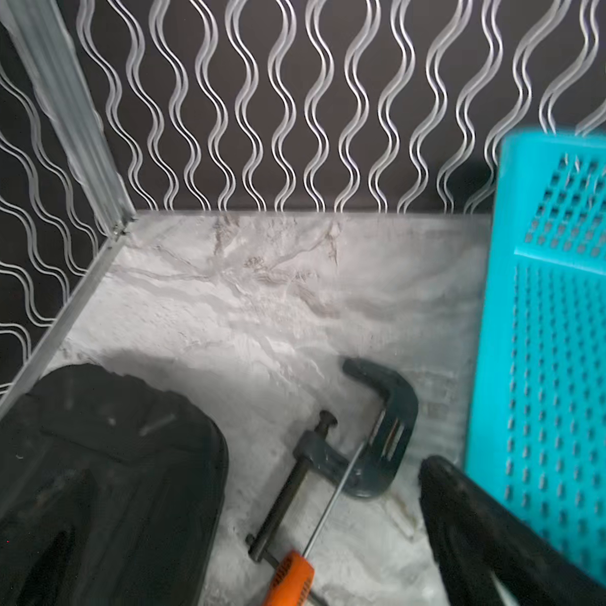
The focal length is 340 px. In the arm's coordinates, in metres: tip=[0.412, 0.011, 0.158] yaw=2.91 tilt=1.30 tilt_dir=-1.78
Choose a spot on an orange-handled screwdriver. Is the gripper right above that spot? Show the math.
Orange-handled screwdriver: at (289, 577)
Going straight down, the gripper lands at: (277, 573)
Error right in the image ≈ 0.006 m
Error up in the image ≈ -0.003 m
Image right, in the arm's axes = (cos(yaw), sin(yaw)) = (cos(2.91), sin(2.91)) = (-0.973, 0.230)
Image up, in the arm's axes = (-sin(yaw), cos(yaw)) = (-0.230, -0.973)
Move = error right * image right + error up * image up = 0.006 * (-0.973, 0.230) + (-0.003) * (-0.230, -0.973) = (-0.005, 0.004) m
Goal = tip + move = (0.412, 0.011) + (-0.005, 0.004) = (0.407, 0.015) m
Length of the move = sqrt((-0.005)^2 + 0.004^2) = 0.006 m
Lined up (within 0.02 m)? 0.006 < 0.02, so yes
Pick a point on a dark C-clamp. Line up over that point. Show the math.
Dark C-clamp: at (376, 435)
Going straight down, the gripper lands at: (277, 573)
Error right in the image ≈ 0.069 m
Error up in the image ≈ 0.069 m
Image right, in the arm's axes = (cos(yaw), sin(yaw)) = (cos(2.91), sin(2.91)) = (-0.973, 0.230)
Image up, in the arm's axes = (-sin(yaw), cos(yaw)) = (-0.230, -0.973)
Move = error right * image right + error up * image up = 0.069 * (-0.973, 0.230) + 0.069 * (-0.230, -0.973) = (-0.083, -0.051) m
Goal = tip + move = (0.412, 0.011) + (-0.083, -0.051) = (0.329, -0.040) m
Length of the move = sqrt((-0.083)^2 + (-0.051)^2) = 0.097 m
Lined up already (within 0.02 m)? 0.097 >= 0.02, so no
